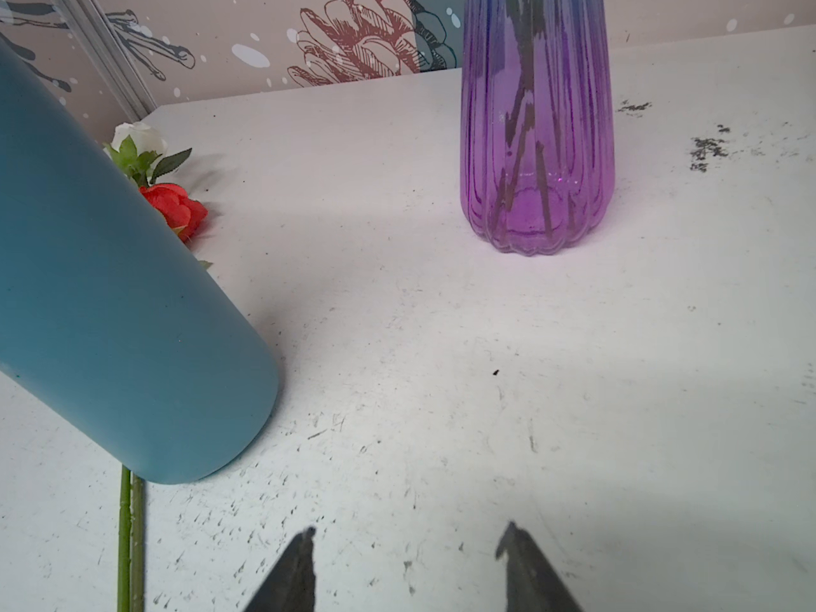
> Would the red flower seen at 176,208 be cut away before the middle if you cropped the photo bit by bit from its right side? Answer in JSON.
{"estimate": "no"}
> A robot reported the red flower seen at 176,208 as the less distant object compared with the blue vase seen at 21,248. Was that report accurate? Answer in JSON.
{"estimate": "no"}
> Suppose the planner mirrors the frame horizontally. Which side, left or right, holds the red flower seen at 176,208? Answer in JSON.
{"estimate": "right"}
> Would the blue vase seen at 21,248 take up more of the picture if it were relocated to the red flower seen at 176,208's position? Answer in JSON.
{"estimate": "no"}
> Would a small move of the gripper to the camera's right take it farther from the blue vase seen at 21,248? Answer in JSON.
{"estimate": "yes"}
